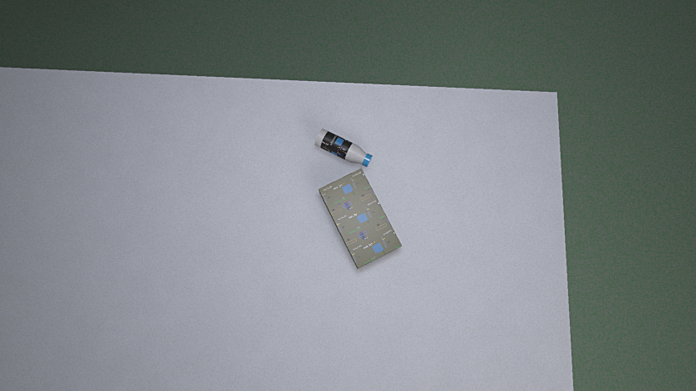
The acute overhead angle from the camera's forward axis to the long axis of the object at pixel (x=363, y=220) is 27 deg.
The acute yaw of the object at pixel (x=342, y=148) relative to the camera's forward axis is 64 deg.
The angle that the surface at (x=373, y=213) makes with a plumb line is 90 deg.
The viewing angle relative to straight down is 11 deg.
